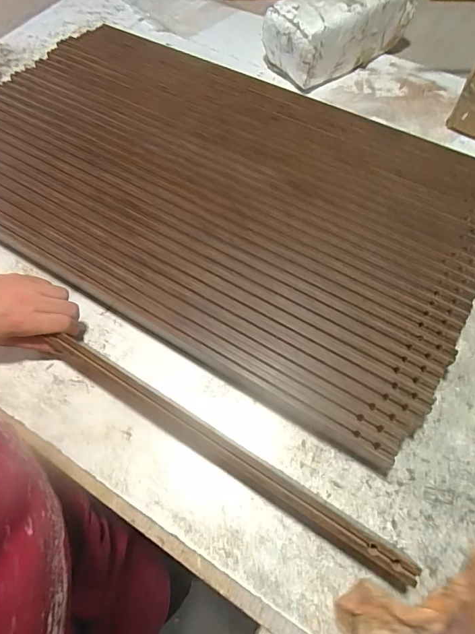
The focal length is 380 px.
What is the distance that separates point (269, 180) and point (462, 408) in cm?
35.4

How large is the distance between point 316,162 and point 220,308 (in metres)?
0.25

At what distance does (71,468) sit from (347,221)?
40.4 centimetres

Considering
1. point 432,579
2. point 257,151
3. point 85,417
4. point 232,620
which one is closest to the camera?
point 432,579

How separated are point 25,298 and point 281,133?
0.39 metres

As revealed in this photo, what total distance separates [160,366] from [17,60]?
2.387ft

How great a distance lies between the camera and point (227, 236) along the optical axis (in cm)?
45.4

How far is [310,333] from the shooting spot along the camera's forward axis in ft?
1.29

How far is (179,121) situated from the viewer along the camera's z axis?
1.799 ft

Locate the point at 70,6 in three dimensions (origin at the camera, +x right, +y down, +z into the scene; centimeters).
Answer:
(-36.8, -69.0, 82.5)

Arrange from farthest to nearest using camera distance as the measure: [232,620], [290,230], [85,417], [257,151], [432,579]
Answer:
[232,620]
[257,151]
[290,230]
[85,417]
[432,579]

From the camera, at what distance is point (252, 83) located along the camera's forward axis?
22.92 inches

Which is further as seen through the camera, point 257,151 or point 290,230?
point 257,151

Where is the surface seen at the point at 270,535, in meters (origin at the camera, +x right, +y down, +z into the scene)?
(0.031, 0.196, 0.351)

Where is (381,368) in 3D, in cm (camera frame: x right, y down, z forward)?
(14.3, 5.0, 37.1)

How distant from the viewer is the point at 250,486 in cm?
36.9

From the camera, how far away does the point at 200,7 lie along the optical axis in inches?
31.16

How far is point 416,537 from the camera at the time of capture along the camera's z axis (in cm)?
34.4

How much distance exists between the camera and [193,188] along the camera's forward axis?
1.616ft

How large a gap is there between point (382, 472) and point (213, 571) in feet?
0.59

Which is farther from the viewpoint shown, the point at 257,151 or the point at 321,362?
the point at 257,151

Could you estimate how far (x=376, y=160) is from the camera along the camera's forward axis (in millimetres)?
492

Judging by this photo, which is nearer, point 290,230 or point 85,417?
point 85,417
